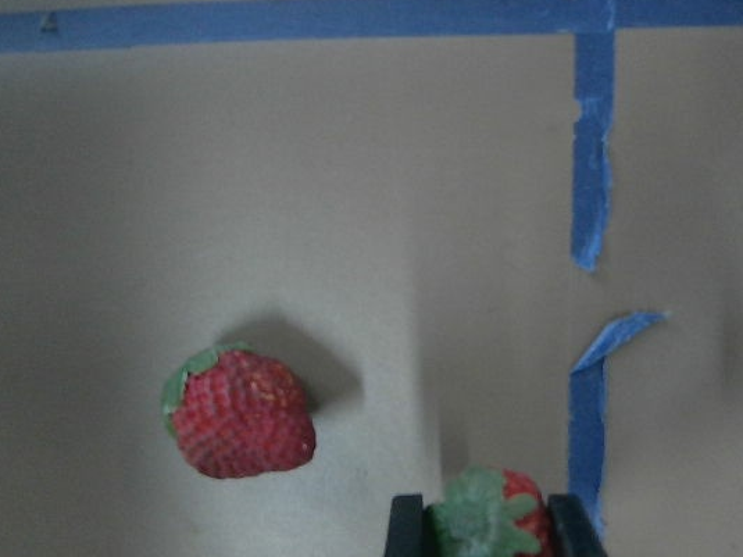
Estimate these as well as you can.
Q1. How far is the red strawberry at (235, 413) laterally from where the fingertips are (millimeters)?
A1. Something like 57 mm left.

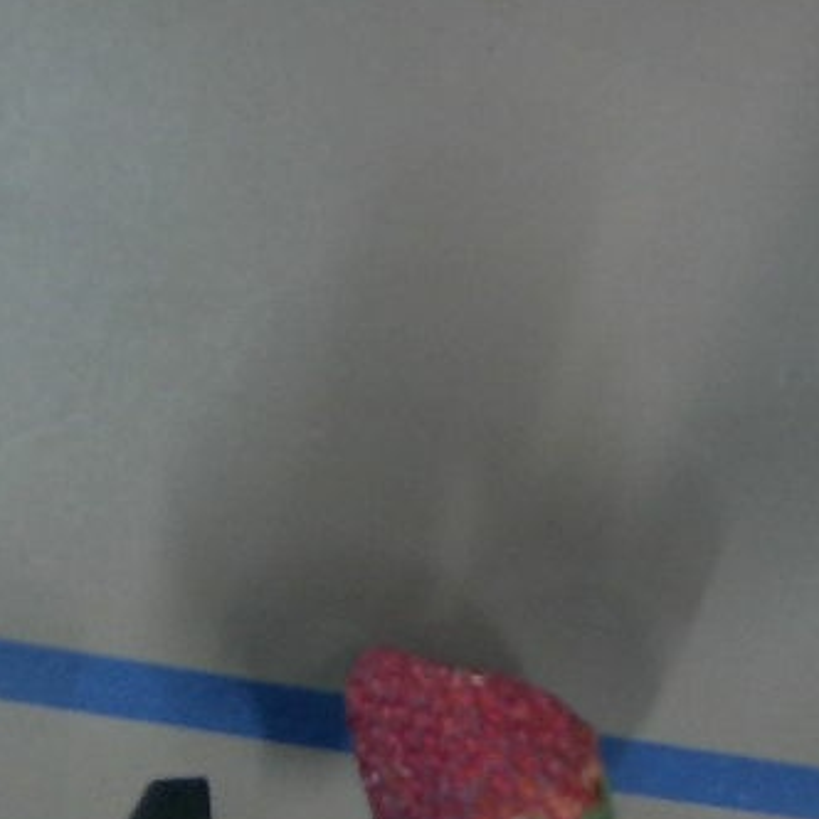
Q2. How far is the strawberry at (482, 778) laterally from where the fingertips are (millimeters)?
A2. Something like 10 mm left.

